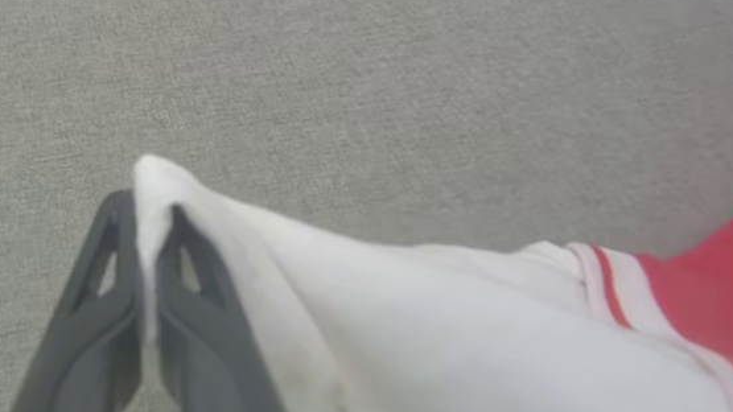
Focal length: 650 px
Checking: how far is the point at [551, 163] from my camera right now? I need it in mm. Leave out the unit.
236
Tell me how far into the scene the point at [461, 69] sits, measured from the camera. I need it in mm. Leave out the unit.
261
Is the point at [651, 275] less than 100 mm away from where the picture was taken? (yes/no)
No.
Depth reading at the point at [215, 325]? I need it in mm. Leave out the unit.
75
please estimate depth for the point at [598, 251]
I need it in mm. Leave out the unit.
211
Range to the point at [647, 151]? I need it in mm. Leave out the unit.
245
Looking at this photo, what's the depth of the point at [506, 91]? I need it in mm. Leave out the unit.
255
